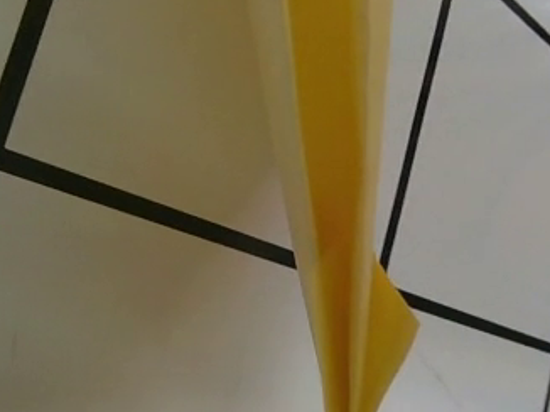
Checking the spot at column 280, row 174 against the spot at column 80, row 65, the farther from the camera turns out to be the spot at column 280, row 174.
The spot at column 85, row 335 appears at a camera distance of 13 cm.
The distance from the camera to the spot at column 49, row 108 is 12 cm.
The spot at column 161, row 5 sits 14 cm from the camera.
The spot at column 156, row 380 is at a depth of 14 cm.
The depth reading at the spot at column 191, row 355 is 14 cm.
